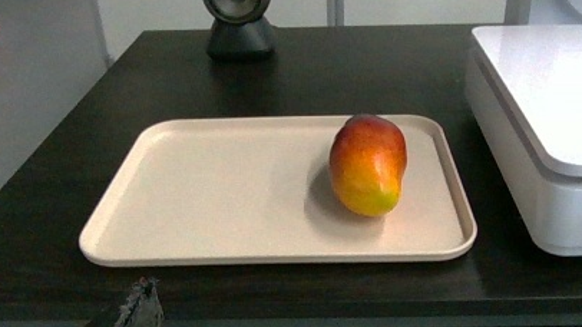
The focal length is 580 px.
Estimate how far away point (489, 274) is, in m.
0.41
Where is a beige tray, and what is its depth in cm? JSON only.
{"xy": [222, 208], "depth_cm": 48.2}
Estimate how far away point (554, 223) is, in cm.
38.7
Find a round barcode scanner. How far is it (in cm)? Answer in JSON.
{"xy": [237, 7], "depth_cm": 75.8}
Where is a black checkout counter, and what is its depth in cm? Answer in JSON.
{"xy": [25, 245], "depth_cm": 44.8}
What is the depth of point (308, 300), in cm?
39.2
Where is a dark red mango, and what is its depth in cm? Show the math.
Pixel: (367, 165)
Edge pixels: (330, 166), (406, 166)
Apparent size = 406 - 330 = 76 px
Actual size ≈ 6.0 cm
Depth = focal length * actual size / apparent size = 580 * 6.0 / 76 = 45.8 cm
